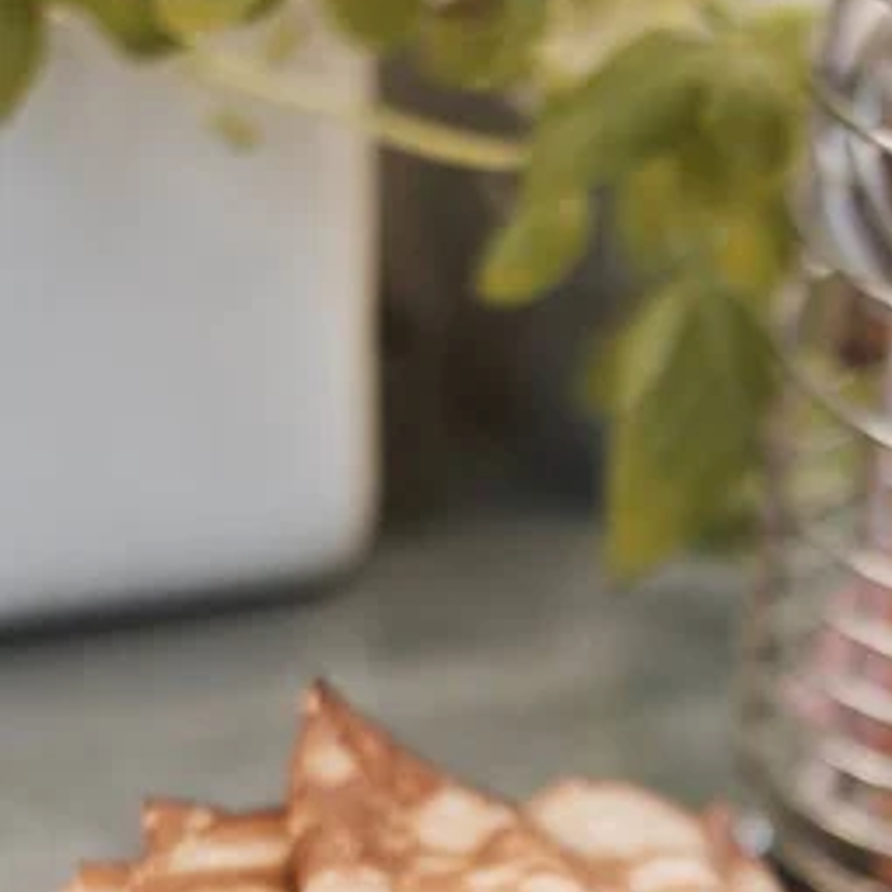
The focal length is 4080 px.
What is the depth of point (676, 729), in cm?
80.2
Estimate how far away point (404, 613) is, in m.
0.83
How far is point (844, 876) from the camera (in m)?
0.72
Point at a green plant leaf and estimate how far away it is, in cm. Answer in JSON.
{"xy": [683, 421], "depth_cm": 73.7}
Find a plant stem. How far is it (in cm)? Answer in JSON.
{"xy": [358, 117], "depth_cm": 74.2}
